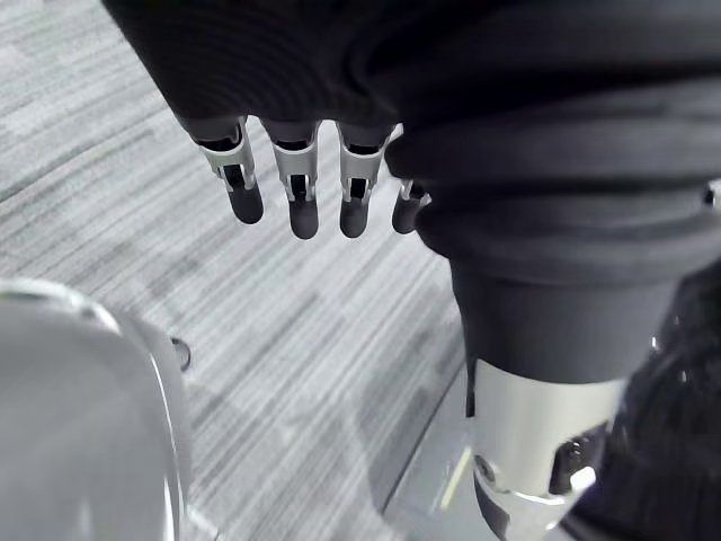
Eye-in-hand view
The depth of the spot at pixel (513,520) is 3.5 inches.
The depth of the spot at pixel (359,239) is 28.7 inches.
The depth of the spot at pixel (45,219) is 20.2 inches.
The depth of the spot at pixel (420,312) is 28.9 inches.
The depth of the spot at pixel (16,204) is 19.8 inches.
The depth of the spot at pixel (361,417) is 24.3 inches.
